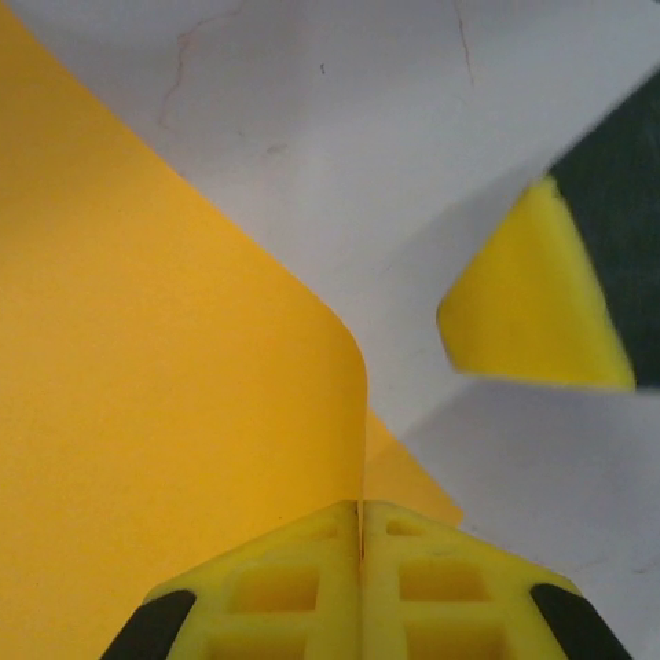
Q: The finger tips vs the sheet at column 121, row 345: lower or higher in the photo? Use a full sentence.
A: The finger tips are lower in the photo.
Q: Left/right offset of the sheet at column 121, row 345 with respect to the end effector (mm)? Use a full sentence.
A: Taken left-right from the claw, the sheet at column 121, row 345 is located 57 mm left.
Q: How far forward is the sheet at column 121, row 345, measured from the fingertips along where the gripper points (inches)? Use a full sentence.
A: The remaining forward travel before the fingers are even with the sheet at column 121, row 345 is 1.7 in.
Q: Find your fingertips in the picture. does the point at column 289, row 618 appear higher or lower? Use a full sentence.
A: In the picture, the point at column 289, row 618 appears lower than the fingertips.
